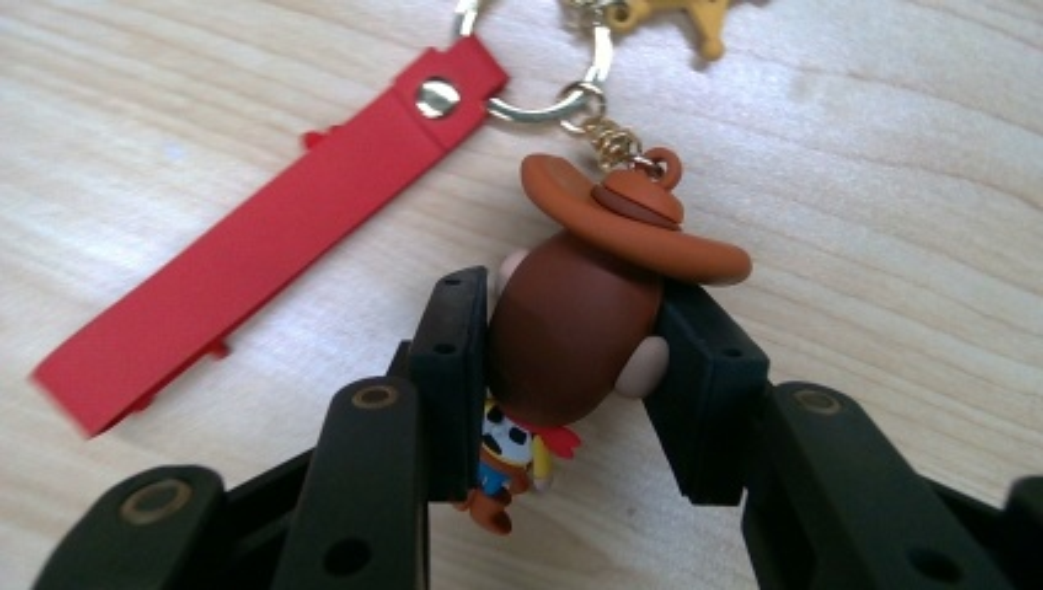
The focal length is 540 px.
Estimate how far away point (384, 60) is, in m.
0.105
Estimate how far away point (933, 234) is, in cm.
11.0
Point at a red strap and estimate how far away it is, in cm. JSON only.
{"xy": [168, 325], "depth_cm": 10.3}
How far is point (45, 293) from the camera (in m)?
0.110
